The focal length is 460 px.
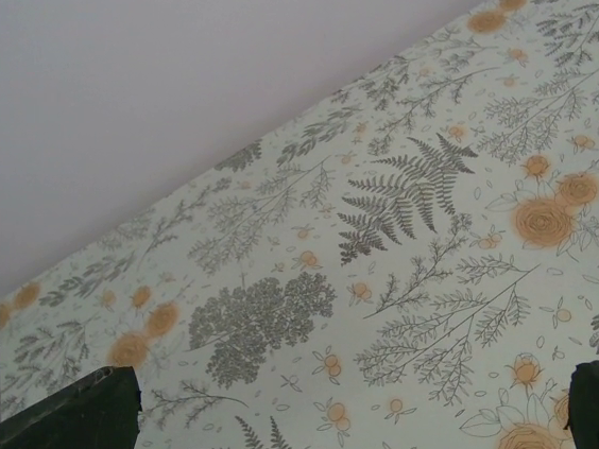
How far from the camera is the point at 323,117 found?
0.493 meters

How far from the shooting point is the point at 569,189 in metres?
0.350

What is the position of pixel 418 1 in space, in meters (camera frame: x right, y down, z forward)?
(0.129, -0.240, 0.482)

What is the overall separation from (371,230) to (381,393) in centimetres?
13.6

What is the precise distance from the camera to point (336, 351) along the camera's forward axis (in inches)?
13.66

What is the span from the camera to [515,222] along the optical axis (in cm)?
35.1

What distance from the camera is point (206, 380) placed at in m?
0.372

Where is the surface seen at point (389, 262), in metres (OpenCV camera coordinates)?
(0.074, 0.031, 0.372)

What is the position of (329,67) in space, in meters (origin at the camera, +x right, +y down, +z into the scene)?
(0.033, -0.169, 0.494)

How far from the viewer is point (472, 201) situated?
37.5 cm

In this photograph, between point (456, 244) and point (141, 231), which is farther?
point (141, 231)

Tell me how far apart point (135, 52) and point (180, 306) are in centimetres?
22.2

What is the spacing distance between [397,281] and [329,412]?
0.361ft

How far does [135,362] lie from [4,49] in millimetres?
265

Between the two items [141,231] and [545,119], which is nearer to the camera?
[545,119]

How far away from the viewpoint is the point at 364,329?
1.143ft

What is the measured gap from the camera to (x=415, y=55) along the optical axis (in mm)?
498

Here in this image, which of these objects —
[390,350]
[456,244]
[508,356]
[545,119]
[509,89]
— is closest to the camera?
[508,356]

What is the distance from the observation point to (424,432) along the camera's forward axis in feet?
0.968

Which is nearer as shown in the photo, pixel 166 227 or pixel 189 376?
pixel 189 376

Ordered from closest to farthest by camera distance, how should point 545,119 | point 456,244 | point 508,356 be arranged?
point 508,356 → point 456,244 → point 545,119

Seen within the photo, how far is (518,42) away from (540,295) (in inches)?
11.16

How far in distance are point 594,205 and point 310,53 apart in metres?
0.304
